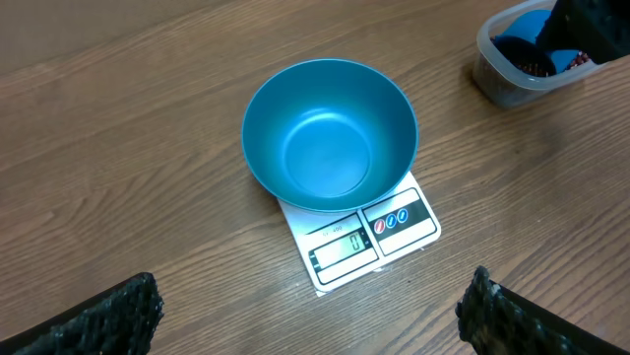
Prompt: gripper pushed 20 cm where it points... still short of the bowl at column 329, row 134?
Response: yes

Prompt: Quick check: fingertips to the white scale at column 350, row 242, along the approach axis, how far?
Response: 20.8 cm

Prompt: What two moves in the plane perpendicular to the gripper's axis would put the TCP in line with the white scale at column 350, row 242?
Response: right by 3.8 cm and down by 14.0 cm

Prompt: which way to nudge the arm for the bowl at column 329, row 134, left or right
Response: right

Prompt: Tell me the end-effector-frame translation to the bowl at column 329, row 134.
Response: right by 1.5 cm, down by 4.6 cm and forward by 28.6 cm

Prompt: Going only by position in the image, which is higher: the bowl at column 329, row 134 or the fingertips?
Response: the bowl at column 329, row 134

